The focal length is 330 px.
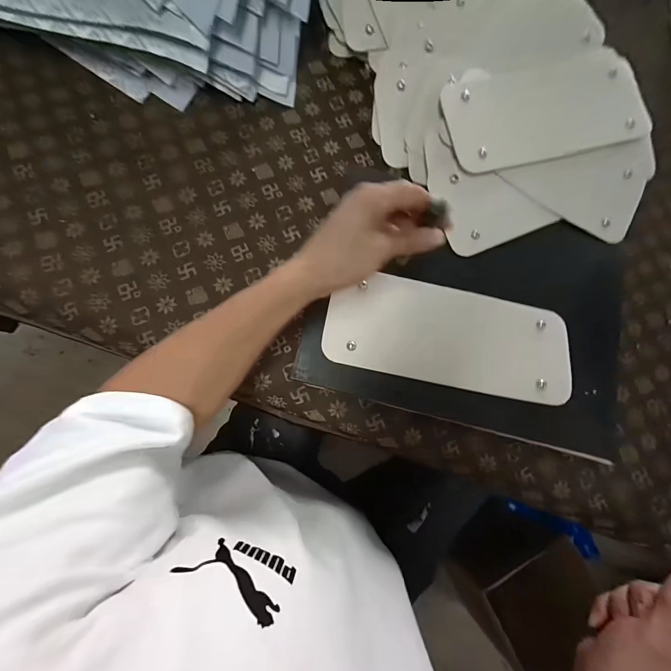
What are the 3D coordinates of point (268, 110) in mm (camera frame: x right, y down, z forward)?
(-92, -307, 452)

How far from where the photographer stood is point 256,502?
29.4cm

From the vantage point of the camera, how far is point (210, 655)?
14.3 centimetres

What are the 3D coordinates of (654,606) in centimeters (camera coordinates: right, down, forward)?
(25.7, 21.8, 26.6)

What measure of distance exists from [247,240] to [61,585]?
14.04 inches

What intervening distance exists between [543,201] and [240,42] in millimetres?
436

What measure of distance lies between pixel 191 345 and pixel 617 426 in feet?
1.639

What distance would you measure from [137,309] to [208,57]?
31.5 centimetres

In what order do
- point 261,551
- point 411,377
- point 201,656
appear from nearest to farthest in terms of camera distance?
point 201,656 → point 261,551 → point 411,377

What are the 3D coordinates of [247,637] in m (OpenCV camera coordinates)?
(-0.042, 0.144, 0.157)

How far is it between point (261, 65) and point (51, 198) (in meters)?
0.309

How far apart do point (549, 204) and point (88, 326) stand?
0.608m

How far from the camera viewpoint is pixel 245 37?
39.6 centimetres

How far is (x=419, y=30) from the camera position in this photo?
43.7 cm

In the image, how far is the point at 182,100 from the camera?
1.452 feet

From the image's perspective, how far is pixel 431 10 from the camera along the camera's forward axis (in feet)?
1.433

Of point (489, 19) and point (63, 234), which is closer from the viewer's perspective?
point (63, 234)

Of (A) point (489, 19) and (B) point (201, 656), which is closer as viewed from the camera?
(B) point (201, 656)

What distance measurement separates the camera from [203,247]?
41.1 cm

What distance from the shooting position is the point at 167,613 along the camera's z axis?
0.150m

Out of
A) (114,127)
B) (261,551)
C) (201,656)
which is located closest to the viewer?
(201,656)

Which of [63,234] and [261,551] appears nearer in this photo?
[261,551]

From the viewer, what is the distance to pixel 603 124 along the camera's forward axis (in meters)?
0.441
